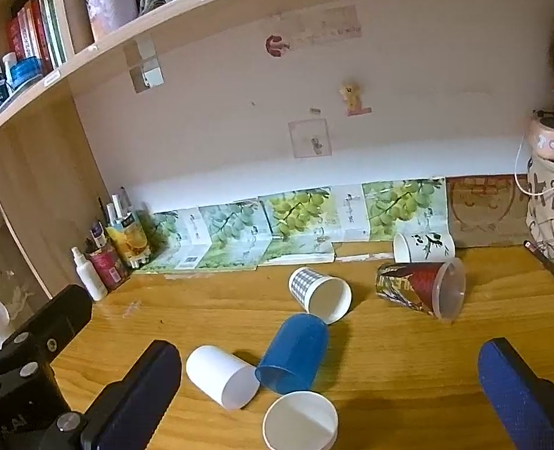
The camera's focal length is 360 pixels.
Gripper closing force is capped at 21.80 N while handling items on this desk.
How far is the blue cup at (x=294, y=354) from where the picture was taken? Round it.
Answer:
40 centimeters
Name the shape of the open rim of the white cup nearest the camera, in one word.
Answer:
Round
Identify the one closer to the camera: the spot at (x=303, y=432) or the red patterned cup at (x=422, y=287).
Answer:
The spot at (x=303, y=432)
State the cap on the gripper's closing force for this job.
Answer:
21.80 N
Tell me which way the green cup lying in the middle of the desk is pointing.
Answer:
There's no green cup in the middle of the desk; the solid-coloured one lying there is blue.
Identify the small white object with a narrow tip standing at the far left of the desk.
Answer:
It is a small white squeeze bottle with a nozzle.
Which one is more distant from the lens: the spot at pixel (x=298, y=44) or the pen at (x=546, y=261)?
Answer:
The spot at pixel (x=298, y=44)
